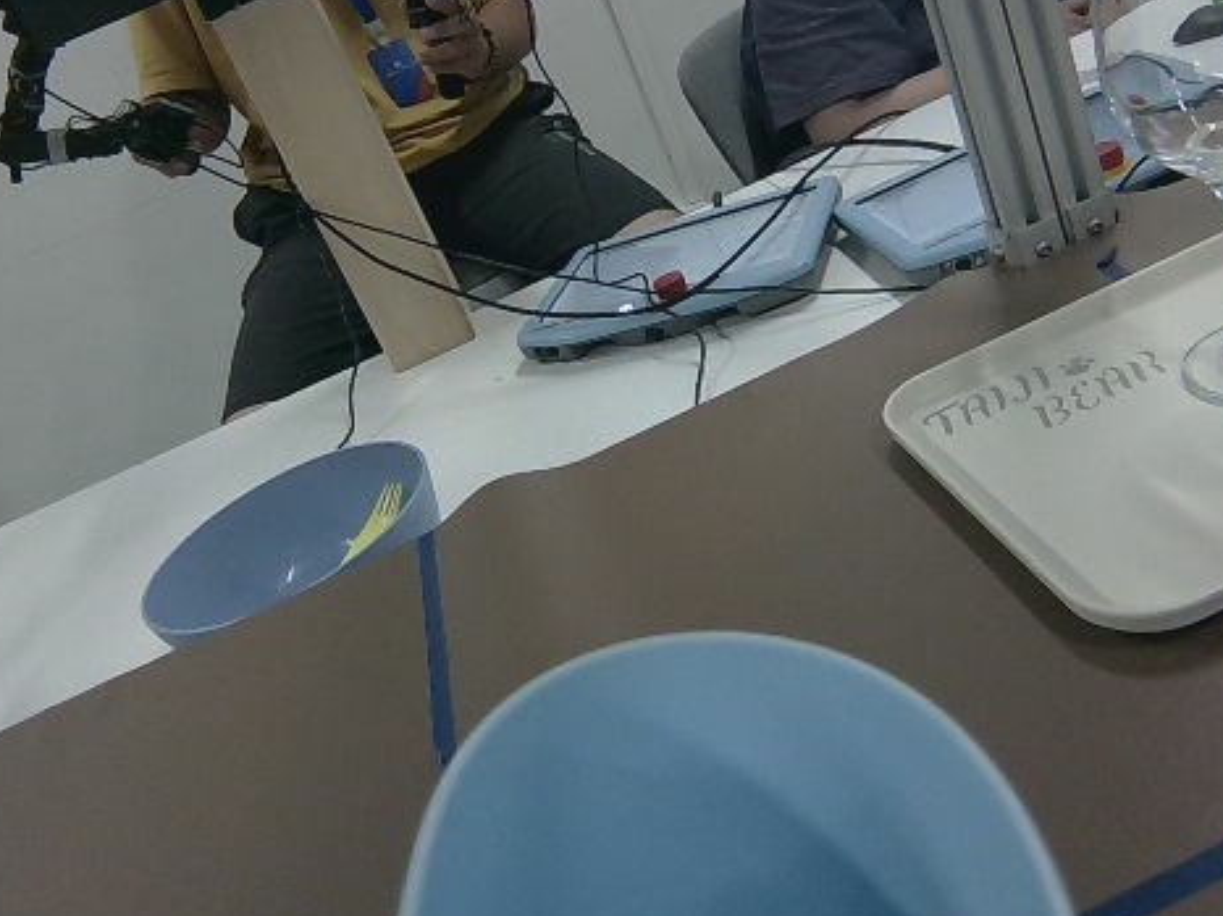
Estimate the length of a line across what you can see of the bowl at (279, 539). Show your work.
True size ≈ 19.4 cm
Edge pixels: (143, 603), (425, 469)
Size in the image = √((425 - 143)² + (603 - 469)²) = 312 px
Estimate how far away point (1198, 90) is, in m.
0.456
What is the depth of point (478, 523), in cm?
67.1
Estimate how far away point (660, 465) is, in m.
0.652
